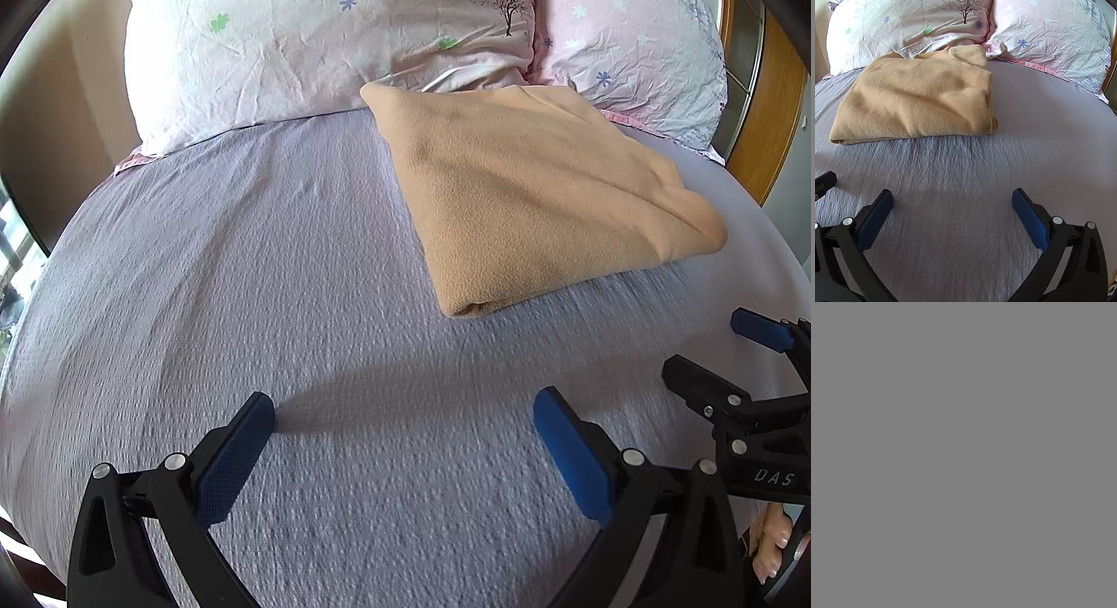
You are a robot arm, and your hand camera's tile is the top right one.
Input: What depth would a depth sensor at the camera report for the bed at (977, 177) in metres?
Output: 0.120 m
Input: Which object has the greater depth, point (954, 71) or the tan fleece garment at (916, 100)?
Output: point (954, 71)
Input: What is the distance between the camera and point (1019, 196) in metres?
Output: 0.101 m
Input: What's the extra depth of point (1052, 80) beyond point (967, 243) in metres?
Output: 0.206 m
